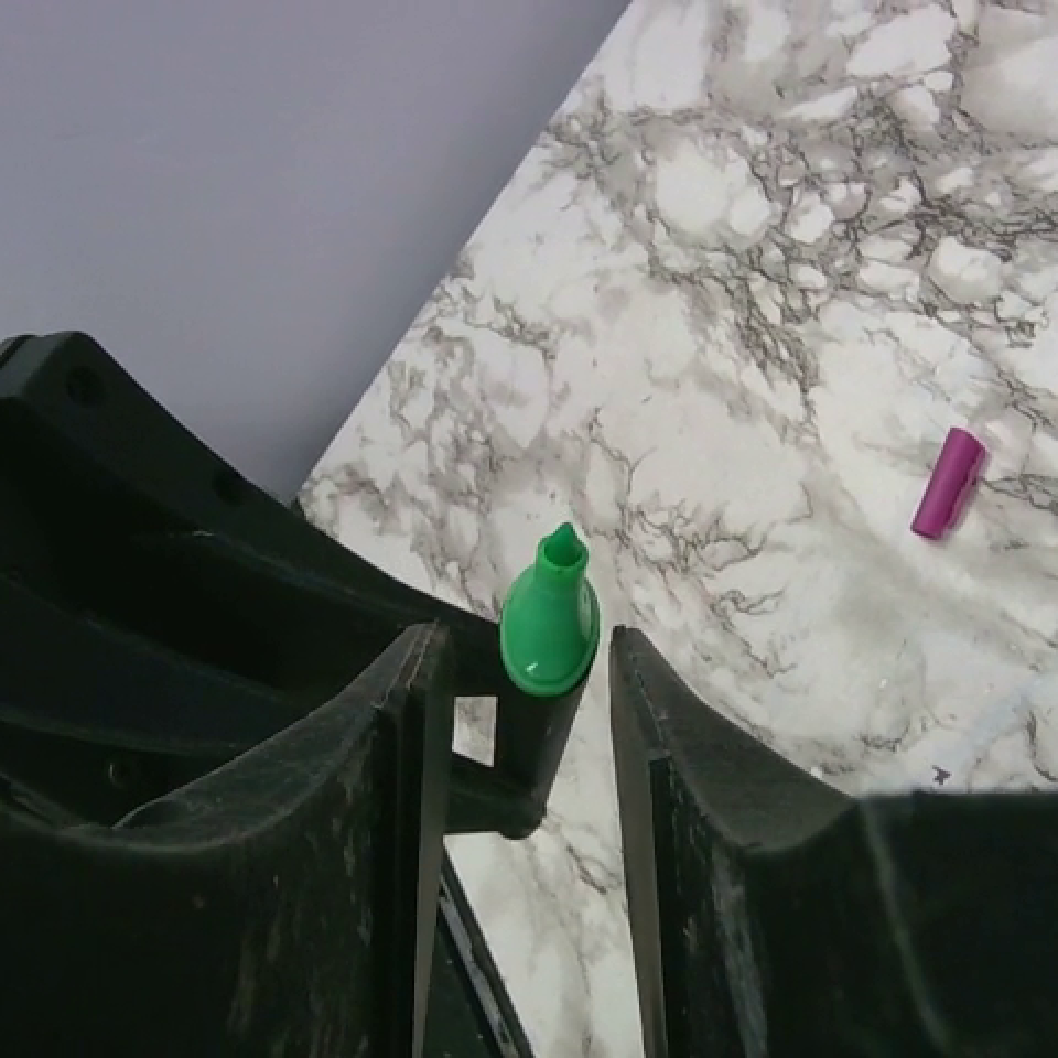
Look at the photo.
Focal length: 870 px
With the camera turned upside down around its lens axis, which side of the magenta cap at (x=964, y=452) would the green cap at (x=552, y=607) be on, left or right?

right

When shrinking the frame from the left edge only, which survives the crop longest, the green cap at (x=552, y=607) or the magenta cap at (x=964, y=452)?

the magenta cap

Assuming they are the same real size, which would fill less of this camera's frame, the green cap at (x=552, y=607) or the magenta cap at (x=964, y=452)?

the magenta cap

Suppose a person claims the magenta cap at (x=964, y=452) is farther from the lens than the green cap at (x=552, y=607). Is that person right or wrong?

right

